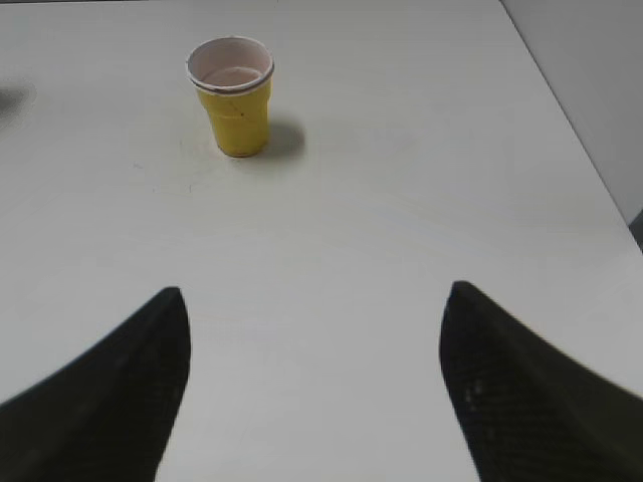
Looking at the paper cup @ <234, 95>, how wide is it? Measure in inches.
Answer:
2.3 in
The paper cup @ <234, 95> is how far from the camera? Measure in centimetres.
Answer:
38.1 cm
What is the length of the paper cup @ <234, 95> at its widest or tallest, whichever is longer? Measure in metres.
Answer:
0.098 m
